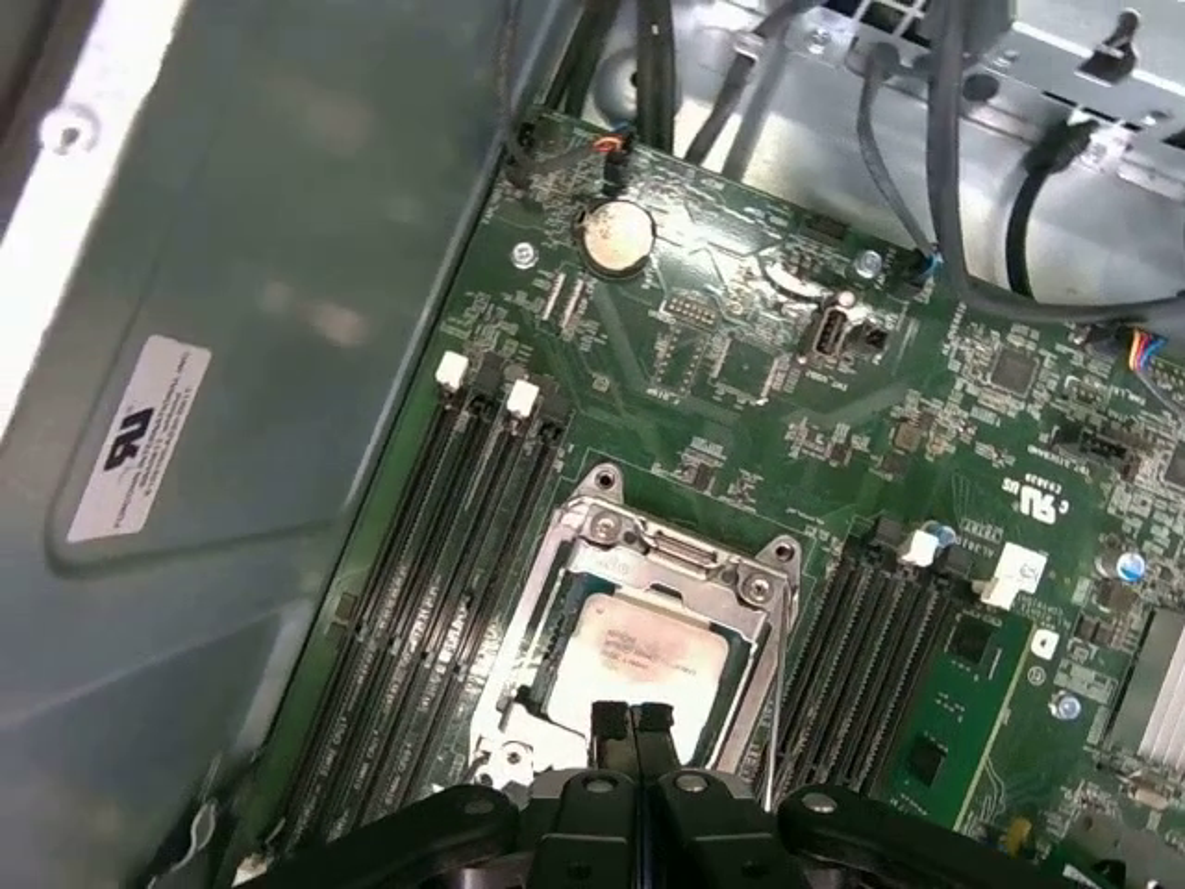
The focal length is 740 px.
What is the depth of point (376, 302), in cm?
17.2
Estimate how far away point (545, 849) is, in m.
0.090
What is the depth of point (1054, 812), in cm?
21.1
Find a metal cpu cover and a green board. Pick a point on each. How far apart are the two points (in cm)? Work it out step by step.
Metal cpu cover: at (643, 639), depth: about 20.4 cm
Green board: at (743, 436), depth: about 21.4 cm
Difference across the image: about 6.4 cm
Depth difference = 21.4 - 20.4 = 1.0 cm
Distance = sqrt(difference across the image^2 + depth difference^2) = sqrt(6.4^2 + 1.0^2) = 6.5 cm
